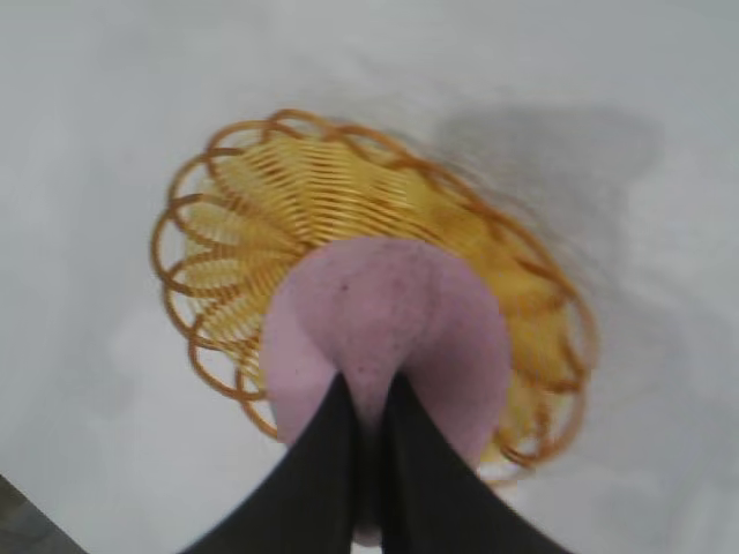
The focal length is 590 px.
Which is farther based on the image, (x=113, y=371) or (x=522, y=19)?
(x=113, y=371)

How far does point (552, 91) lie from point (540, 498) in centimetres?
16.8

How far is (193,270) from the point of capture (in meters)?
0.279

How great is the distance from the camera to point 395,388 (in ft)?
0.361

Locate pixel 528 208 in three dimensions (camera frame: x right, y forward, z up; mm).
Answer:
(63, 242, 23)

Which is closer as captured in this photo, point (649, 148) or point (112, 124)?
point (649, 148)

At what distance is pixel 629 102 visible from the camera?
23.0 centimetres

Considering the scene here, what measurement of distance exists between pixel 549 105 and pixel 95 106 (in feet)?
0.712

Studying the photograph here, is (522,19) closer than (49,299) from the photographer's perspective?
Yes

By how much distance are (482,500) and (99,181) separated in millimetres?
279

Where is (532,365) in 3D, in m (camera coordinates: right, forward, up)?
(0.061, 0.227, -0.039)

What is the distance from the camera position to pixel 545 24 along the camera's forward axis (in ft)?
0.773

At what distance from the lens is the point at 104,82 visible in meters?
0.294

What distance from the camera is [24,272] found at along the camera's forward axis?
0.319 m

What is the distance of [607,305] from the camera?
0.782 feet

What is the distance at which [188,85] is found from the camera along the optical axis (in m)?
0.281

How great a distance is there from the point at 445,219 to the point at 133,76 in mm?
170

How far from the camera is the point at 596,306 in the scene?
0.785 ft

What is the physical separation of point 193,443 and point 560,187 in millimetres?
214

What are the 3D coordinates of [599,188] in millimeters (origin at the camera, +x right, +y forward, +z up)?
(89, 235, 30)

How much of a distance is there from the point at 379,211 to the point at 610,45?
0.358ft
